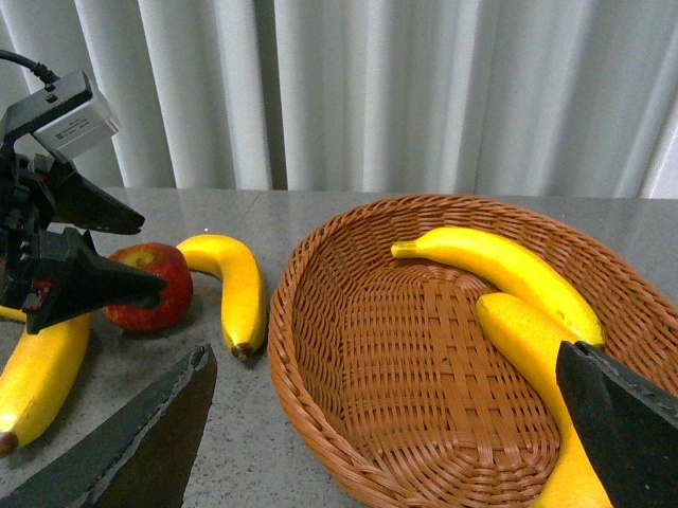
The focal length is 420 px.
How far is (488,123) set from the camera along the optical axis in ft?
2.022

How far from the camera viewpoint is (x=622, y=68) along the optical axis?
55.4cm

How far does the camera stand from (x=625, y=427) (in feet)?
0.258

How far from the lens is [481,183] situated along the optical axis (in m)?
0.663

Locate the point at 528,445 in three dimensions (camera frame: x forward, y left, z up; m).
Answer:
(0.247, -0.111, -0.110)

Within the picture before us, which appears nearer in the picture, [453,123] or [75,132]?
[75,132]

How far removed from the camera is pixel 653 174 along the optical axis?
0.595m

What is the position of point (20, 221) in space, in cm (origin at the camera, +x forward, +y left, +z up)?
(23.3, 17.8, 2.1)

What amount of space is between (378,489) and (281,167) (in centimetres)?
53.9

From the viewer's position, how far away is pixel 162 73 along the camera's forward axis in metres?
0.565

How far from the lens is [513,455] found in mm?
242

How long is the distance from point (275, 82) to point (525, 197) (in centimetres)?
39.6

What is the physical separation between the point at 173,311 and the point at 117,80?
16.16 inches

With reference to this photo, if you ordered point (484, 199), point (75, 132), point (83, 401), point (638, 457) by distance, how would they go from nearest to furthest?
point (638, 457), point (75, 132), point (83, 401), point (484, 199)

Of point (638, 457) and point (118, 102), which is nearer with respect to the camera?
point (638, 457)

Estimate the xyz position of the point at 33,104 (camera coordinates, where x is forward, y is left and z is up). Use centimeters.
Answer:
(23.6, 17.3, 8.8)

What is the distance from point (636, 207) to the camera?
0.575 m

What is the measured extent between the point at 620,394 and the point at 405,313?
274mm

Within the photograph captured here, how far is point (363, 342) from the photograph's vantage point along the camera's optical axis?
322 mm

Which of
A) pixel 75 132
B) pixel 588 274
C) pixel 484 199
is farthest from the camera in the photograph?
pixel 484 199

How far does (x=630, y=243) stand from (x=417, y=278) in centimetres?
27.9

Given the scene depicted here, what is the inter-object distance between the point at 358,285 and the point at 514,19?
423mm

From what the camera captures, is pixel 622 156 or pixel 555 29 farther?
pixel 622 156
